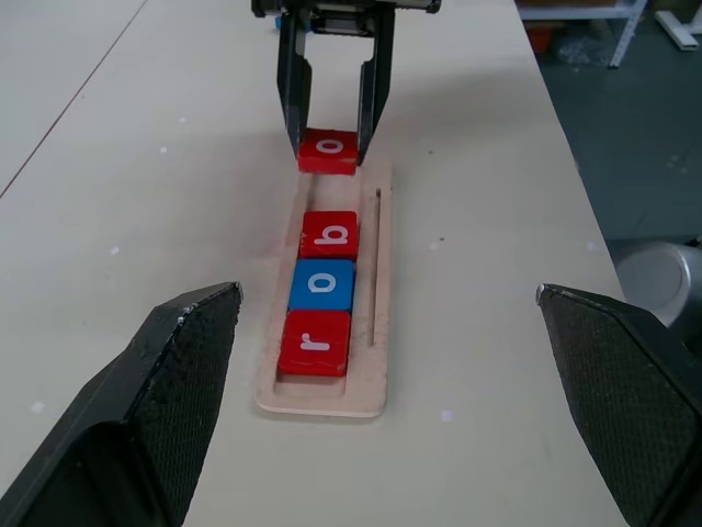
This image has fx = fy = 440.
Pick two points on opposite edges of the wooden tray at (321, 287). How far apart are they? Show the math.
True size: about 5.6 cm
Endpoints: (276, 285), (388, 291)
Apparent size = sqrt((388 - 276)^2 + (291 - 285)^2) = 112 px
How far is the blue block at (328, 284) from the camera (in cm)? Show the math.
True size: about 3.1 cm
Endpoints: (292, 284), (353, 284)
Apparent size = 353 - 292 = 61 px
Depth = focal length * true size / apparent size = 440 * 3.1 / 61 = 22.4 cm
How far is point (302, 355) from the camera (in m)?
0.19
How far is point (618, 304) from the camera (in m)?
0.08
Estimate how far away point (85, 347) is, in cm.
20.3
